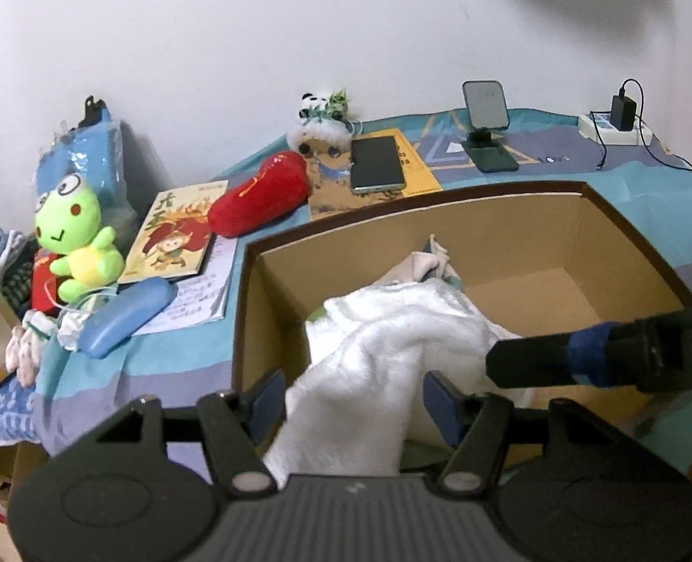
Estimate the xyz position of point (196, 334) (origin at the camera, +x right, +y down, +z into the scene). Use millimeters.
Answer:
(-171, 61, 382)

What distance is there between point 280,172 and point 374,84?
0.794ft

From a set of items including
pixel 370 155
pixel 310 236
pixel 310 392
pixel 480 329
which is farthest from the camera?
pixel 370 155

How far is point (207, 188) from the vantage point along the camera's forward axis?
553 millimetres

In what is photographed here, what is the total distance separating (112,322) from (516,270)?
47.4cm

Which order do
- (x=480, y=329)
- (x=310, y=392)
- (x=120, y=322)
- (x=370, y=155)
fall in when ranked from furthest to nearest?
(x=370, y=155) → (x=120, y=322) → (x=480, y=329) → (x=310, y=392)

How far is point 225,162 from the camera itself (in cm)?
63.0

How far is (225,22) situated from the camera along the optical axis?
44.2 centimetres

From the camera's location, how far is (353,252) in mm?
303

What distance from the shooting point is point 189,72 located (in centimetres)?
49.3

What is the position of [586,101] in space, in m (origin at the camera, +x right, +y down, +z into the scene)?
(0.490, -0.377, 0.549)

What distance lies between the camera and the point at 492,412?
0.087 meters

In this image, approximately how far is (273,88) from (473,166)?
13.97 inches

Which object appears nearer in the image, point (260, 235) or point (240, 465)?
point (240, 465)

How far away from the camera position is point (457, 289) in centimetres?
28.6

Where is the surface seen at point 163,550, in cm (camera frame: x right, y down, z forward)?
(-2.8, 4.0, 3.7)

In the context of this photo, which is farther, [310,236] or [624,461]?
[310,236]

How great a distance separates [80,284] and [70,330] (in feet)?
0.353

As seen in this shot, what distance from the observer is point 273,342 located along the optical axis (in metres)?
0.283

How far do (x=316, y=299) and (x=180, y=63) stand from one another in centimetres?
48.6

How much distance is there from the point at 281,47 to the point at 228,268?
370 mm

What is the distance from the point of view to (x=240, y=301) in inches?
9.19

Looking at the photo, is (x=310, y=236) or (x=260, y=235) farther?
(x=260, y=235)
